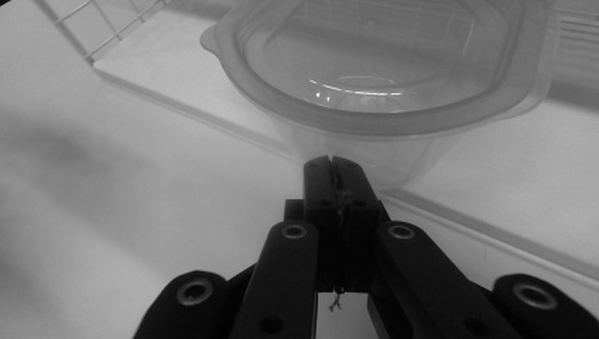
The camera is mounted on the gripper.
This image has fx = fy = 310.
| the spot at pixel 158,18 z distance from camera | 24 cm. |
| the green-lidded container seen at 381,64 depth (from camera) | 18 cm. |
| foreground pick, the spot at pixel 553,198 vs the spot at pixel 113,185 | The spot at pixel 553,198. |
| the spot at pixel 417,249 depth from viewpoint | 7 cm. |
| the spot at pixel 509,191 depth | 13 cm. |
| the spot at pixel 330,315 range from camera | 12 cm. |
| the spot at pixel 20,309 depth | 14 cm. |
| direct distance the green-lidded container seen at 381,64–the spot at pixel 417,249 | 14 cm. |
